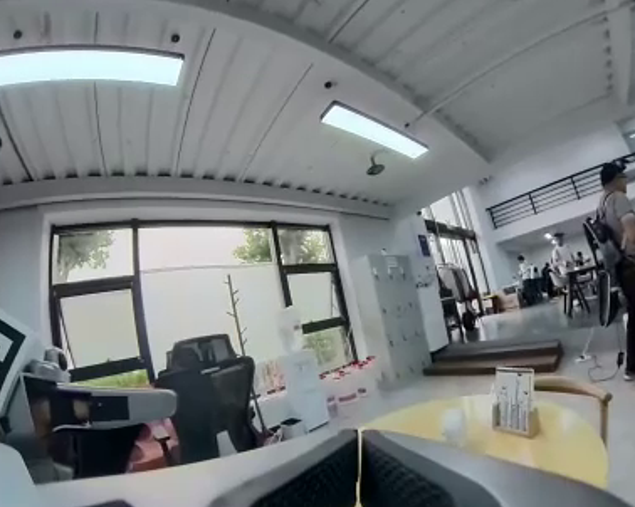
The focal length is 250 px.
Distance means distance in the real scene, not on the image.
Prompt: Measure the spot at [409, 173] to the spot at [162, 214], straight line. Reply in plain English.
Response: Straight line: 10.7 feet.

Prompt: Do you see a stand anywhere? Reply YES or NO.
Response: YES.

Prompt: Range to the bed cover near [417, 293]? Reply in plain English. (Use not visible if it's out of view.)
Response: not visible

